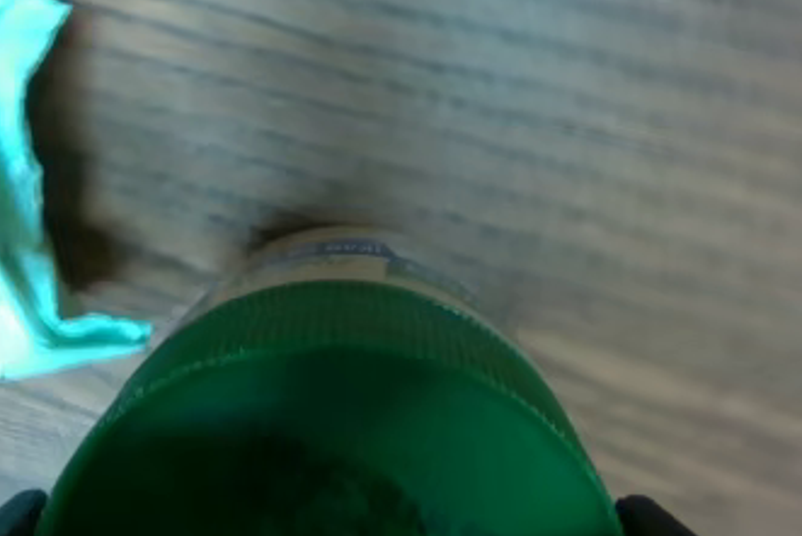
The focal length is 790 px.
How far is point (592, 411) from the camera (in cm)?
18.5
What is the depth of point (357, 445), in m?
0.07
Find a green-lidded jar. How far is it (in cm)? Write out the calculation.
Location: (328, 520)
Edges: (76, 458), (585, 458)
Size in pixels = 585 - 76 = 509 px
Physical size ~ 4.8 cm
Depth = focal length * physical size / size in pixels = 790 * 4.8 / 509 = 7.4 cm
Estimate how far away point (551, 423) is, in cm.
7.5
